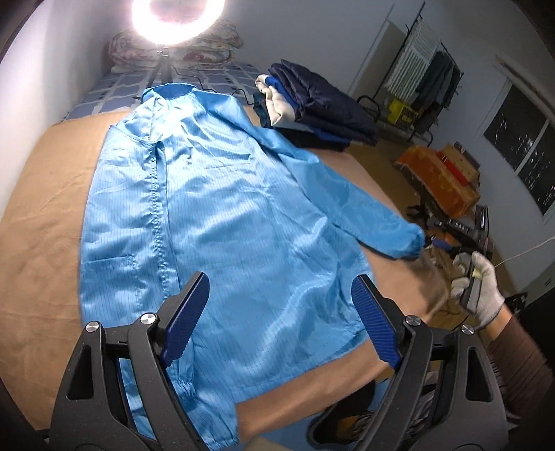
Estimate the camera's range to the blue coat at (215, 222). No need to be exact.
That's 13 inches.
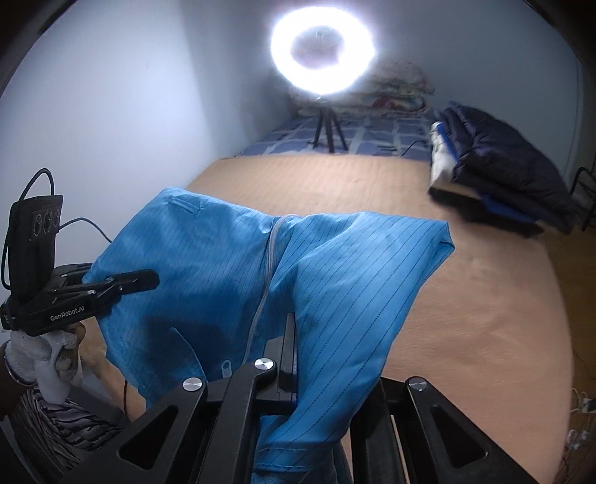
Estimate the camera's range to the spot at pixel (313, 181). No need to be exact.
That's 22 inches.
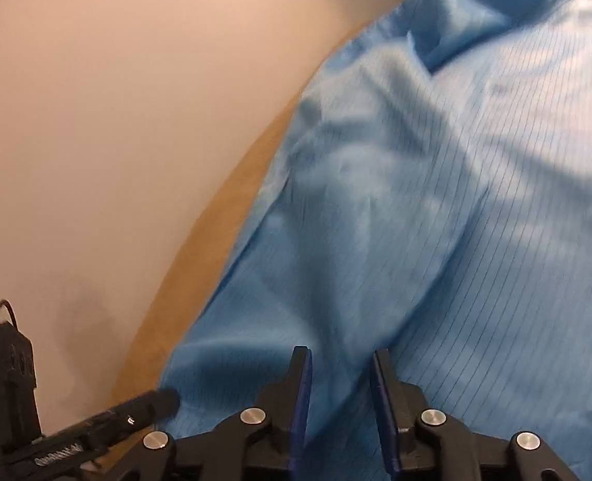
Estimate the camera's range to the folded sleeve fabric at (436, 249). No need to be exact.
That's 5 inches.
